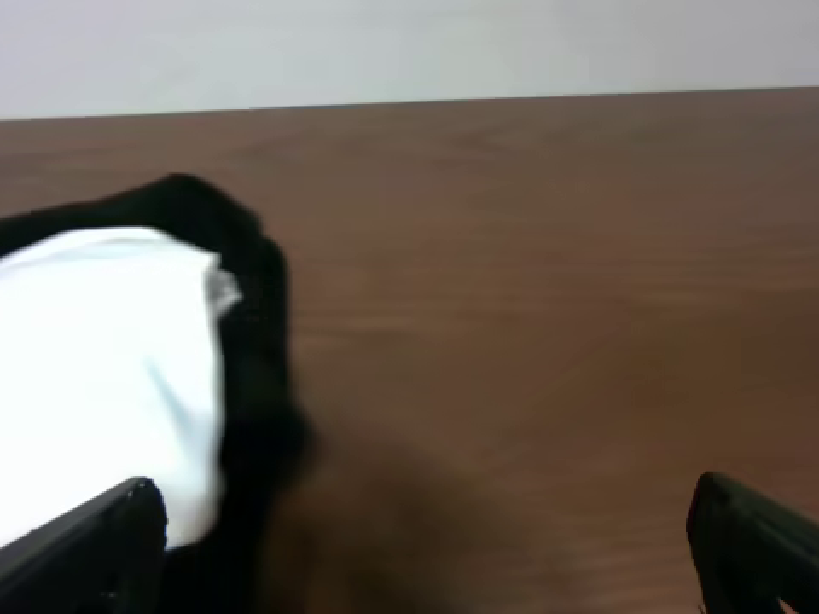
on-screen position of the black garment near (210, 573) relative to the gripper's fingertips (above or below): below
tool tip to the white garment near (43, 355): 0.144 m
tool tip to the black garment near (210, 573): 0.144 m
